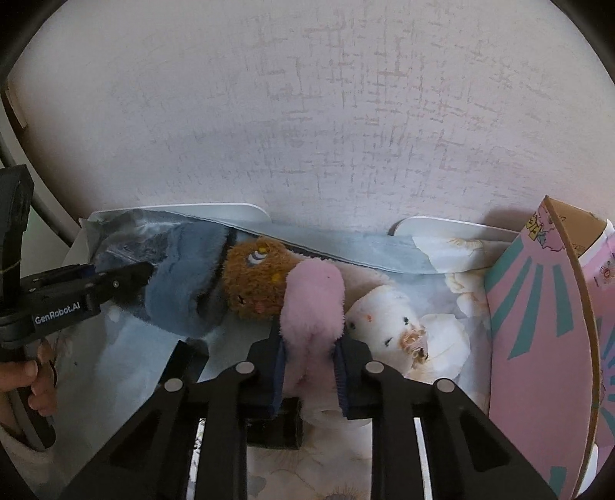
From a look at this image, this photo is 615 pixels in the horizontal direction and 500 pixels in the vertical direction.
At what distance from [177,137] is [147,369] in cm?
18.5

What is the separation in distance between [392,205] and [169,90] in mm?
172

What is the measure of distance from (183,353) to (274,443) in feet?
0.288

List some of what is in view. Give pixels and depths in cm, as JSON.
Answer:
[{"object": "brown fuzzy toy", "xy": [258, 284], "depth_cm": 14.8}, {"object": "pink plush", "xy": [311, 303], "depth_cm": 10.3}, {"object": "textured wall", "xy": [308, 115], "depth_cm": 11.4}, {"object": "white plush animal", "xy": [387, 319], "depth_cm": 11.2}]

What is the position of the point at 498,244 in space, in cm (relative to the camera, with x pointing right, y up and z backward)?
(16.6, 1.4, -15.6)

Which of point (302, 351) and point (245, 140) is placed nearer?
point (302, 351)

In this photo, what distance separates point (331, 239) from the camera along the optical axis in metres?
0.189

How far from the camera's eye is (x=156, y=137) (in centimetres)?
13.0

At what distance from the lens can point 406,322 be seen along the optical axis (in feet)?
0.360

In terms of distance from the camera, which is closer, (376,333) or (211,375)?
(376,333)

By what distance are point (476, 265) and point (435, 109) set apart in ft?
0.451

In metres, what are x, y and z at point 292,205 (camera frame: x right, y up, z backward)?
(-0.011, 0.043, -0.179)

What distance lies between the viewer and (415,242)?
17.4 centimetres

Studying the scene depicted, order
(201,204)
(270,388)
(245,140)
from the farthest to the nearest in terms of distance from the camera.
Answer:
(201,204) → (245,140) → (270,388)

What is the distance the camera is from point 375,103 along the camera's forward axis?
0.329ft

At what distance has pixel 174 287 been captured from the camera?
0.466 feet

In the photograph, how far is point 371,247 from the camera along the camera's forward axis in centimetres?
18.3

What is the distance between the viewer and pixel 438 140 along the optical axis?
10.9 centimetres
